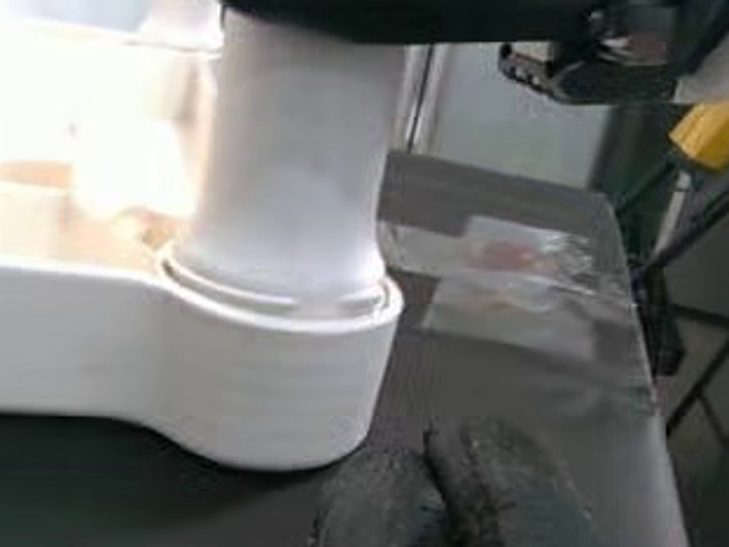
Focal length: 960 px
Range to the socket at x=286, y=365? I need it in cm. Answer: Close to 22.9 cm.
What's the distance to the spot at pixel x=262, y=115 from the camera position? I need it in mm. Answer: About 216 mm.
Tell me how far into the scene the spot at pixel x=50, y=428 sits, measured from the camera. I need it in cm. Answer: 23.4 cm, roughly.
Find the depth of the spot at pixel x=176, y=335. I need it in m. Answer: It's 0.230 m away.
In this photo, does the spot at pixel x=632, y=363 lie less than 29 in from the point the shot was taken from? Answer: yes
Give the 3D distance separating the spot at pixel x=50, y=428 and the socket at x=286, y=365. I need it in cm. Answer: Approximately 6.1 cm.
